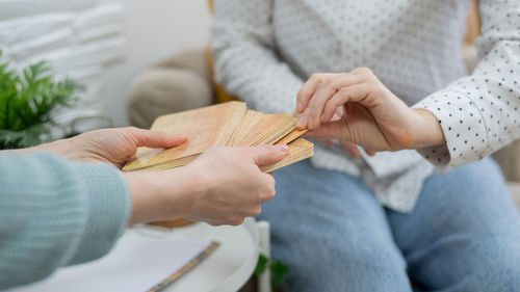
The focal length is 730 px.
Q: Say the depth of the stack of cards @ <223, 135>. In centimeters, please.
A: around 64.7 cm
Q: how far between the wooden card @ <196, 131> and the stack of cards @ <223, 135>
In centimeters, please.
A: around 3.8 cm
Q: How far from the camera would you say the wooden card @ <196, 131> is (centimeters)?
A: around 67.4 cm
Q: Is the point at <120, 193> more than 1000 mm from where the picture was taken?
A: no
